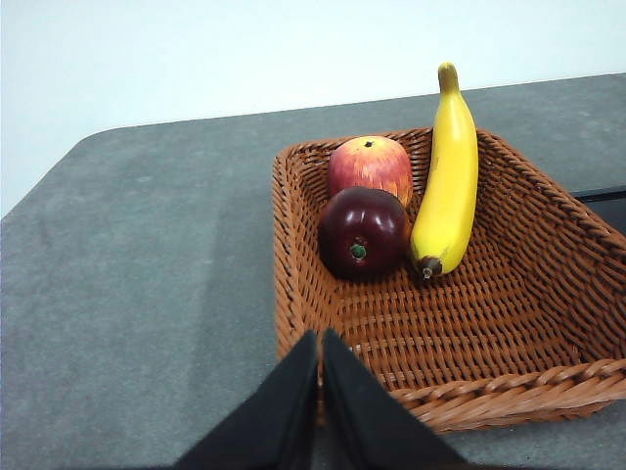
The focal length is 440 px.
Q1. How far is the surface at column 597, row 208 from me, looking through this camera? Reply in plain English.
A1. The depth of the surface at column 597, row 208 is 38.8 cm.

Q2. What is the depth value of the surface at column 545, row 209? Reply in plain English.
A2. The camera is separated from the surface at column 545, row 209 by 30.3 cm.

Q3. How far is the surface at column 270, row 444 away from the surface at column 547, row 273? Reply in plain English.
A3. The straight-line distance between the surface at column 270, row 444 and the surface at column 547, row 273 is 26.6 cm.

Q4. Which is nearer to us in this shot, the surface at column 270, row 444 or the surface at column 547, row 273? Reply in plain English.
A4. The surface at column 270, row 444 and the surface at column 547, row 273 differ in depth, and the closer of them is the surface at column 270, row 444.

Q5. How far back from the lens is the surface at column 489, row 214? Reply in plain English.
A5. The z-distance from the camera to the surface at column 489, row 214 is 36.0 cm.

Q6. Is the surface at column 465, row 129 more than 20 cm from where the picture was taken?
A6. Yes

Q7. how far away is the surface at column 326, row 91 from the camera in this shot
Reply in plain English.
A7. In this image, the depth of the surface at column 326, row 91 is roughly 69.5 cm.

